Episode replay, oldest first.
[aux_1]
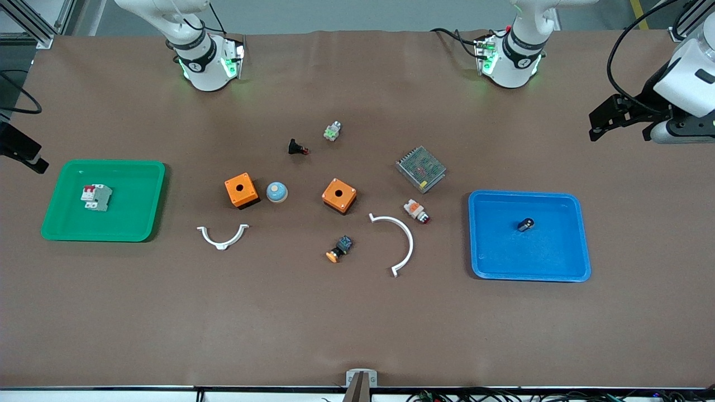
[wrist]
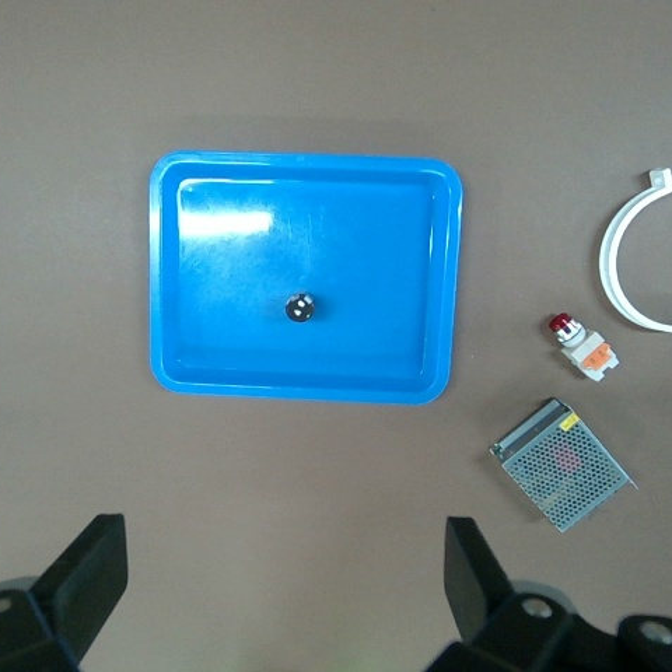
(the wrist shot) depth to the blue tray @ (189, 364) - 62.7 centimeters.
